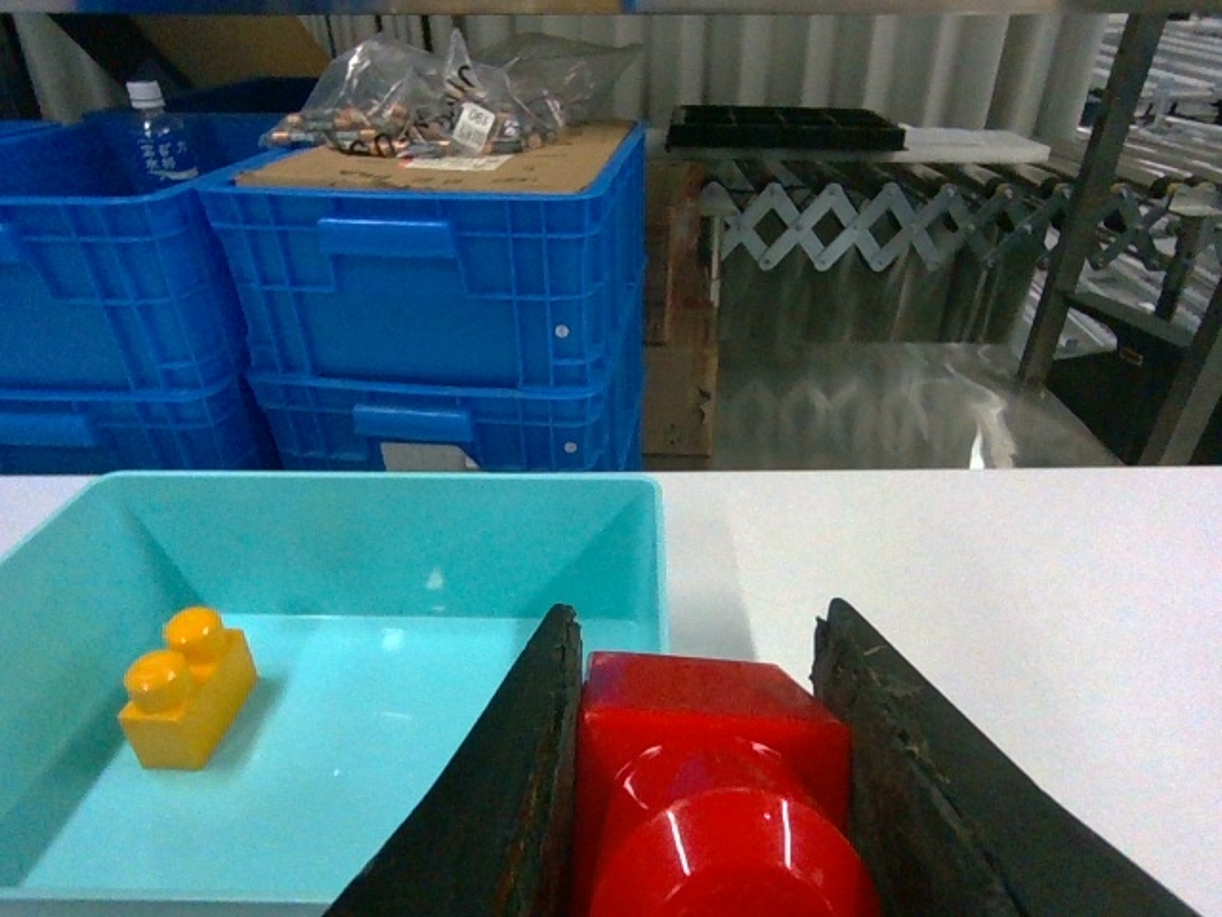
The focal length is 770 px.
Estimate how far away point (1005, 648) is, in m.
0.469
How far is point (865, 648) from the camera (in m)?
0.086
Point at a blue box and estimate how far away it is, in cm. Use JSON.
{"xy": [388, 597], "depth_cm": 46.5}
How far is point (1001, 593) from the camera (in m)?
0.511
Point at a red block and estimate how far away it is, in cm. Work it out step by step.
Position in the image: (711, 763)
Opposite edges: (577, 785), (848, 785)
Size in the image = 848 - 577 = 271 px
True size ~ 3.0 cm
Distance from the camera = focal length * true size / size in the image = 770 * 3.0 / 271 = 8.5 cm
